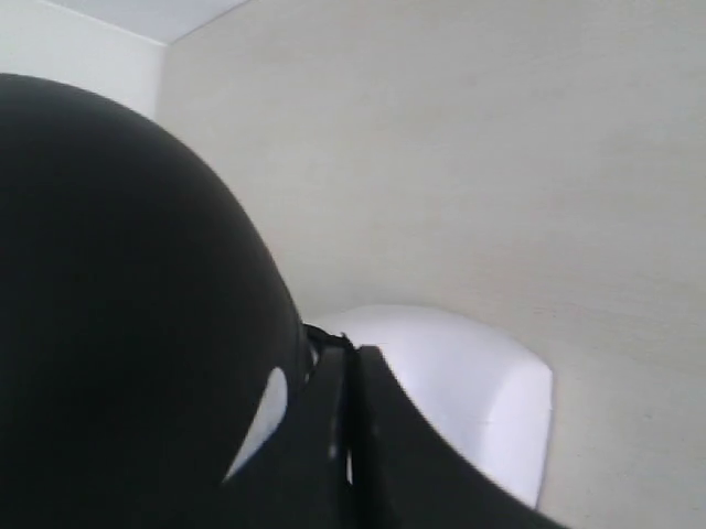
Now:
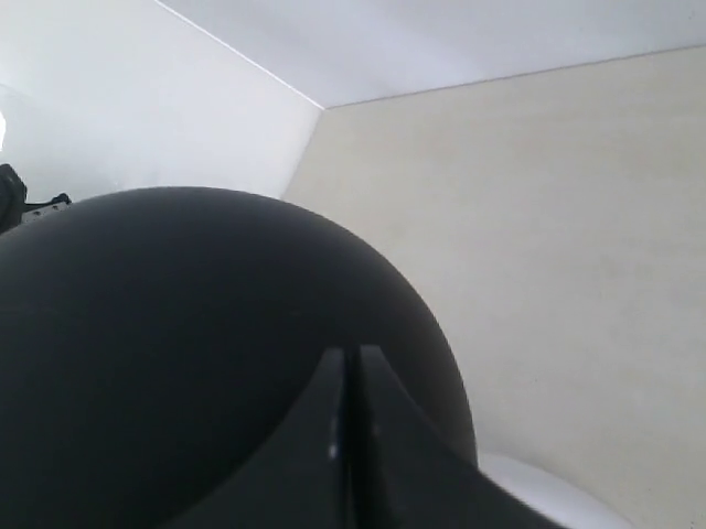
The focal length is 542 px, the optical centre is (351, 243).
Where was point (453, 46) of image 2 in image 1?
out of view
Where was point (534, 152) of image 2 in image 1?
[363, 29]
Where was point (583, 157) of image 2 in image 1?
[403, 20]
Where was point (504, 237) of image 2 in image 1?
[353, 120]
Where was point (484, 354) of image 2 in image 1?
[357, 233]
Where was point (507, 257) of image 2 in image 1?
[359, 137]
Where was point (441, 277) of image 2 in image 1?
[308, 176]
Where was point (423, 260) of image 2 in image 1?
[290, 166]
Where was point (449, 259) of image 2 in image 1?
[312, 157]
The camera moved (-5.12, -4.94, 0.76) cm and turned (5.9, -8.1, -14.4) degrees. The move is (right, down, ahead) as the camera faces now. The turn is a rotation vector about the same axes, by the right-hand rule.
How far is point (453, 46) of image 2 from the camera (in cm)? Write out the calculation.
Same point in image 1: out of view, so can't triangulate
Estimated depth ≈ 64.9 cm
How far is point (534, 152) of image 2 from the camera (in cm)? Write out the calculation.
Same point in image 1: (363, 29)
Lens distortion: small
With the camera's turn undone = (363, 29) rotated by (-5.9, 8.1, 14.4) degrees = (484, 106)
Disparity in x = 484 − 534 = -50 px
Pixels from centre = 484 − 351 = 133 px
Depth = (focal length × move right − pixels from centre × move ahead) / disparity = (542 × (-5.12) − 133 × 0.76) / (-50) = (-2775.04 − 101.08) / (-50) = -2876.12 / (-50) = 57.5 cm
